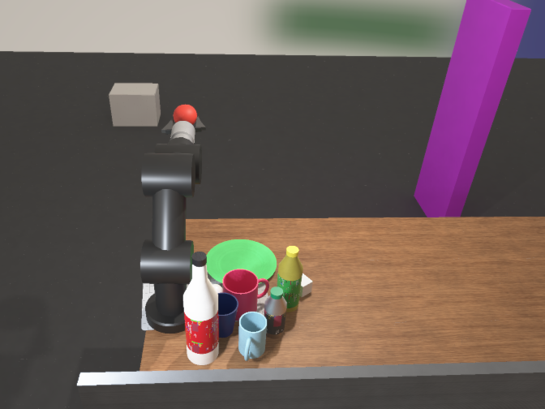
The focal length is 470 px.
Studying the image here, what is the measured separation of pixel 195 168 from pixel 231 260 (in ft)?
1.144

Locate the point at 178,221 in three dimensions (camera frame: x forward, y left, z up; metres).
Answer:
(1.092, 0.220, -0.039)

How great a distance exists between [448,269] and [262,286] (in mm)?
566

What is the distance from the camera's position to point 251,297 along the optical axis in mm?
1187

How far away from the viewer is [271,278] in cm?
136.0

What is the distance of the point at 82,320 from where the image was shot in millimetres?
2048

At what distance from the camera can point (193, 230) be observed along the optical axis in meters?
1.526

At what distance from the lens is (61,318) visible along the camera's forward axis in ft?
6.728

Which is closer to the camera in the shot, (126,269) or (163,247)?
(163,247)

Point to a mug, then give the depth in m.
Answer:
(252, 339), 1.089 m

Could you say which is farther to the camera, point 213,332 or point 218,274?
point 218,274

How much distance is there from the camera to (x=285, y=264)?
1.185m

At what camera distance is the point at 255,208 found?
2.853 meters

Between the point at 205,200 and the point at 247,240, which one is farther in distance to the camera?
the point at 205,200

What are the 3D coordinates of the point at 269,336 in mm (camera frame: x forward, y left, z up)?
(1178, 8, -328)

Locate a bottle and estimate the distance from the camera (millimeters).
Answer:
(275,313), 1130 millimeters

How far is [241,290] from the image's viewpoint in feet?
4.201

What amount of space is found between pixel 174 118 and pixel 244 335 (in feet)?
2.247

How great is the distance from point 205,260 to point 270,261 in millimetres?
461
